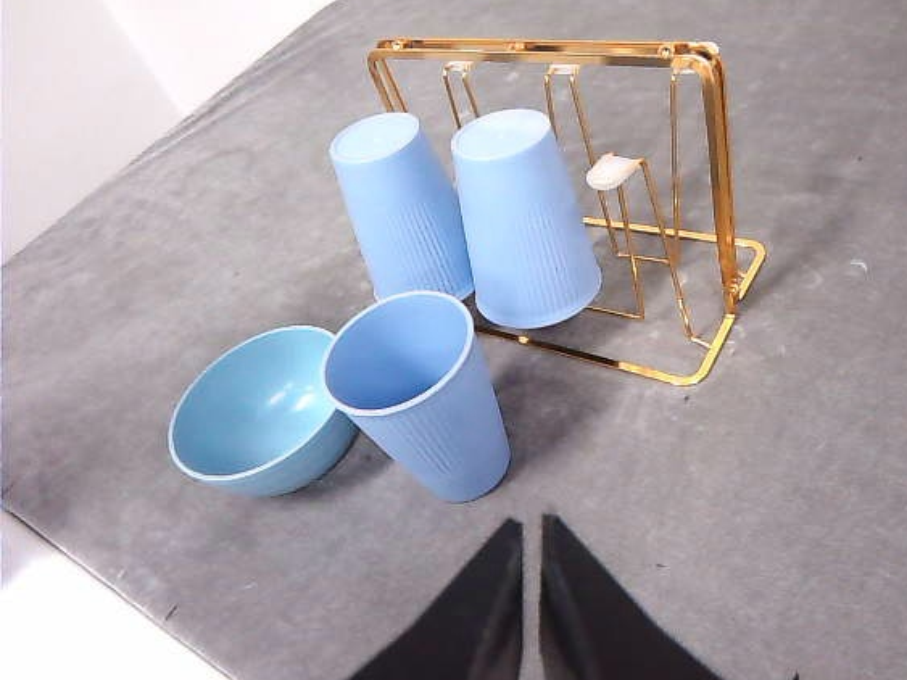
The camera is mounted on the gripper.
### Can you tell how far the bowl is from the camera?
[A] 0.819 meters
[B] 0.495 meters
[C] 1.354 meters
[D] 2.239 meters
B

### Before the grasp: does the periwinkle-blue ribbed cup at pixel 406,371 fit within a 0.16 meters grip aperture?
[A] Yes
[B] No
A

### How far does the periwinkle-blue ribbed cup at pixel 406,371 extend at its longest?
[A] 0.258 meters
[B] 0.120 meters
B

